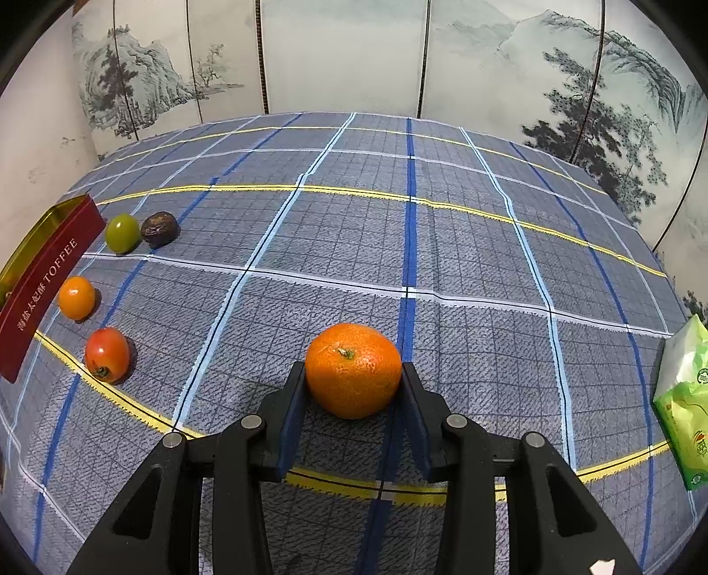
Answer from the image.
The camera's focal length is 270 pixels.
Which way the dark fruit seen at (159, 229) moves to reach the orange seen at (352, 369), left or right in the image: right.
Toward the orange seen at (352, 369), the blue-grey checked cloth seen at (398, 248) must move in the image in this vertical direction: down.
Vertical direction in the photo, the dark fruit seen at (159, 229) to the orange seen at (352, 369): down.
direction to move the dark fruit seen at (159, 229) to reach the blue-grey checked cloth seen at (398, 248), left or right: right
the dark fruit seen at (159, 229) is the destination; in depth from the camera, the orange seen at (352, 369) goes farther
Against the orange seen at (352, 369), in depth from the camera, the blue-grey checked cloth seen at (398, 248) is farther.
